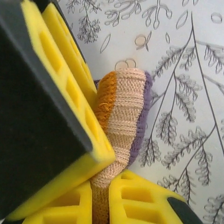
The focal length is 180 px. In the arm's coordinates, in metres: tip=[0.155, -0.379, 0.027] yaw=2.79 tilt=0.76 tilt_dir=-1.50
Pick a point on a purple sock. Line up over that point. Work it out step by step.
Purple sock: at (125, 117)
Spot straight below the gripper: (100, 178)
Error right in the picture ≈ 0.019 m
Error up in the picture ≈ 0.027 m
Picture right, in the arm's axes = (cos(yaw), sin(yaw)) = (cos(2.79), sin(2.79)) = (-0.939, 0.344)
Picture up, in the arm's axes = (-sin(yaw), cos(yaw)) = (-0.344, -0.939)
Move = error right × picture right + error up × picture up = 0.019 × (-0.939, 0.344) + 0.027 × (-0.344, -0.939) = (-0.027, -0.019) m
New position = tip + move = (0.155, -0.379) + (-0.027, -0.019) = (0.128, -0.398) m
Distance to move = √((-0.027)² + (-0.019)²) = 0.033 m
Already lined up (within 0.02 m)? 0.033 ≥ 0.02, so no
